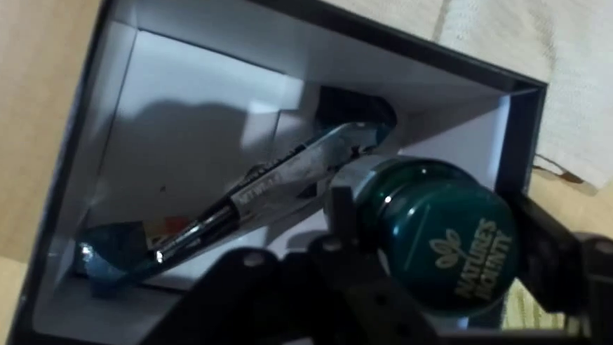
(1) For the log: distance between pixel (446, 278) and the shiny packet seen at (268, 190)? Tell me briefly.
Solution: Just about 4.4in.
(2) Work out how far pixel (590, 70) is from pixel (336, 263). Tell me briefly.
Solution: 10.6in
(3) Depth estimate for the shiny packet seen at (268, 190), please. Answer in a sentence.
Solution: The shiny packet seen at (268, 190) sits about 9.2in away.
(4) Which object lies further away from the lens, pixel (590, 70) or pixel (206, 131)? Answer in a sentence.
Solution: Pixel (590, 70), it's more distant.
